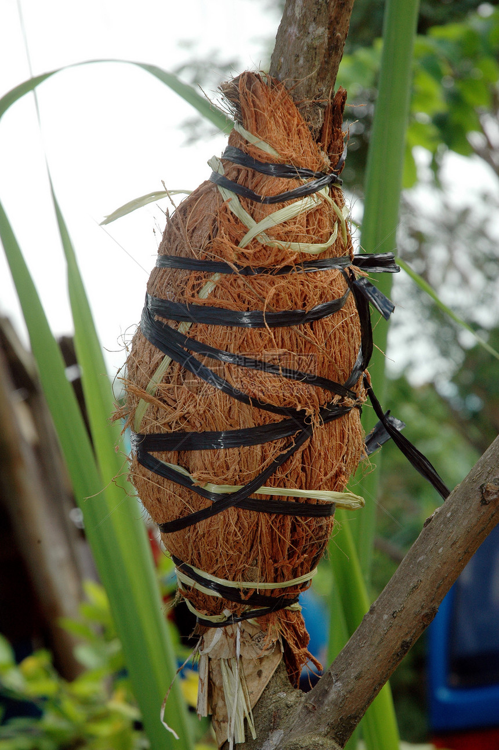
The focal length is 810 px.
To grasp the brown fiber husk, what opening width is needed? About 8.9 cm, judging by the image.
Figure out the length of the brown fiber husk. That's around 24.0 cm.
From where this photo was taken, how far away is the brown fiber husk? Looks like 31.7 cm.
